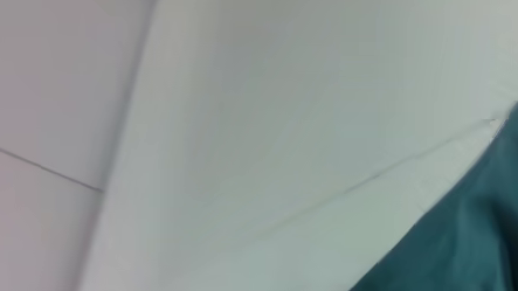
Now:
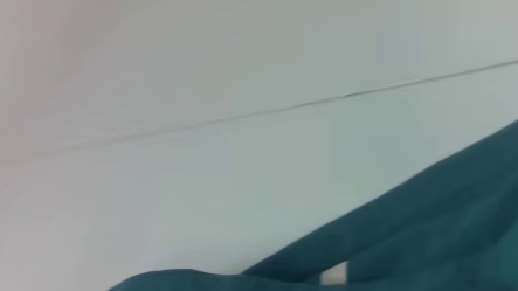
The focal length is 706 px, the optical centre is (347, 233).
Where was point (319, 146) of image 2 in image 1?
[355, 218]
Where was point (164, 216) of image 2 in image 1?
[273, 289]
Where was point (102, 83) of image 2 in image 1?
[221, 205]
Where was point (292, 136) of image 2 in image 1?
[339, 215]
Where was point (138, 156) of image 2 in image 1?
[251, 251]
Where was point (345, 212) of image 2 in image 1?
[376, 259]
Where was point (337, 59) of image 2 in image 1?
[358, 154]
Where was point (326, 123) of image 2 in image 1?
[357, 201]
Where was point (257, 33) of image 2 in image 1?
[308, 146]
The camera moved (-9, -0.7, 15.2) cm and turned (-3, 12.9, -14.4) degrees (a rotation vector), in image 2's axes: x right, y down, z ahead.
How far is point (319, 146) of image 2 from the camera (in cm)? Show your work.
Match in image 1: (355, 218)
Lens distortion: small
Without the rotation = (355, 218) rotated by (3, -12.9, 14.4) degrees = (204, 163)
Disparity in x = 204 - 319 = -115 px
Pixels from centre = 204 - 347 = -143 px
Depth = (focal length * move right - pixels from centre * move ahead) / disparity = (706 * (-9) - (-143) * 15.2) / (-115) = (-6354 - (-2173.6)) / (-115) = -4180.4 / (-115) = 36.4 cm
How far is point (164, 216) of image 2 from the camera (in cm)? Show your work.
Match in image 1: (273, 289)
Lens distortion: small
Without the rotation = (273, 289) rotated by (3, -12.9, 14.4) degrees = (100, 212)
Disparity in x = 100 - 164 = -64 px
Pixels from centre = 100 - 347 = -247 px
Depth = (focal length * move right - pixels from centre * move ahead) / disparity = (706 * (-9) - (-247) * 15.2) / (-64) = (-6354 - (-3754.4)) / (-64) = -2599.6 / (-64) = 40.6 cm
